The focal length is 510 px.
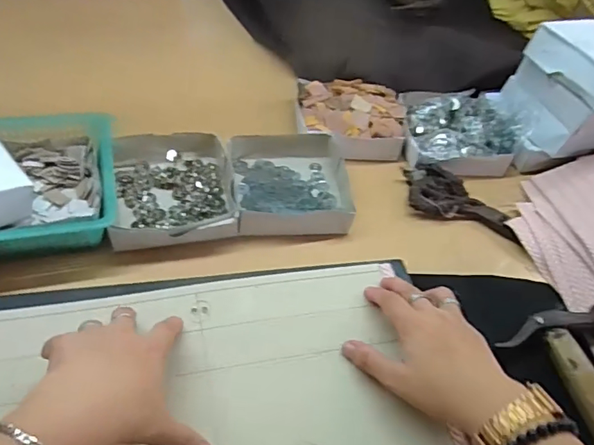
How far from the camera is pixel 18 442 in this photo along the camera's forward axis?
25.5 cm

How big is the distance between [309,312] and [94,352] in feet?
0.689

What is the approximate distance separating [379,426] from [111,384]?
21.9 centimetres

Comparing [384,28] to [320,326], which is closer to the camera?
[320,326]

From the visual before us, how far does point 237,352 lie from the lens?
44.5cm

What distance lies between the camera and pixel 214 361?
1.428ft

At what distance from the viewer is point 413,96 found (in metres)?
0.728

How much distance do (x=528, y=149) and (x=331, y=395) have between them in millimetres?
453

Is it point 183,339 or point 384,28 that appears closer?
point 183,339

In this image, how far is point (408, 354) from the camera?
0.415 m

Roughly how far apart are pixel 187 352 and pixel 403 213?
1.019 ft

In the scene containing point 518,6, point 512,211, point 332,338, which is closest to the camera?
point 332,338

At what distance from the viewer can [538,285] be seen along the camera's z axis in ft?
1.869

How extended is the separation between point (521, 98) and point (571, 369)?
371 mm

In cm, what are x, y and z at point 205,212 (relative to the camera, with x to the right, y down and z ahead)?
(-10.2, -1.1, 57.7)

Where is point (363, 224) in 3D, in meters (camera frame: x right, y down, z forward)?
(0.078, 0.002, 0.603)

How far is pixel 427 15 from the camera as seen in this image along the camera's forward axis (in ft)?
2.961

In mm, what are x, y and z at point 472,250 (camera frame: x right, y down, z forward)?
(205, 32, 597)

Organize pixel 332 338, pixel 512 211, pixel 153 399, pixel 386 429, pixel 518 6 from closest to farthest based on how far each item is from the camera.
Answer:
pixel 153 399 < pixel 386 429 < pixel 332 338 < pixel 512 211 < pixel 518 6

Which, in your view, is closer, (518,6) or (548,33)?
(548,33)

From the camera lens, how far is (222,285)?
0.493m

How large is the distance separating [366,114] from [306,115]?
7.8 centimetres

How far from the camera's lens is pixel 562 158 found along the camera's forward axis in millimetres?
673
